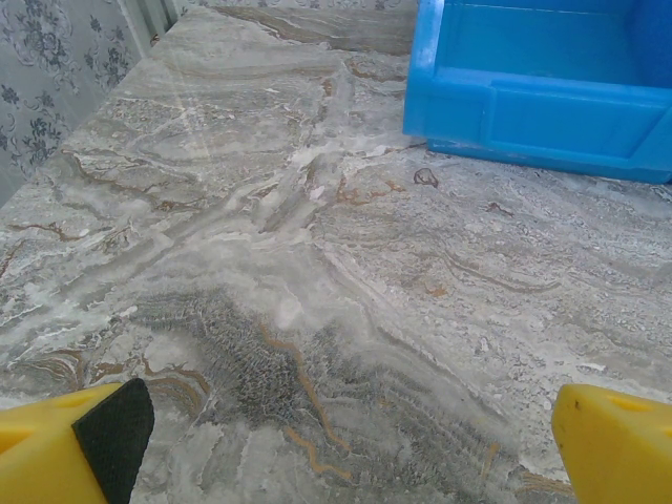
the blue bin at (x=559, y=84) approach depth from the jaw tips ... 0.126 meters
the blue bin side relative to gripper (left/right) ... right
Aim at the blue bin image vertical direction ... up
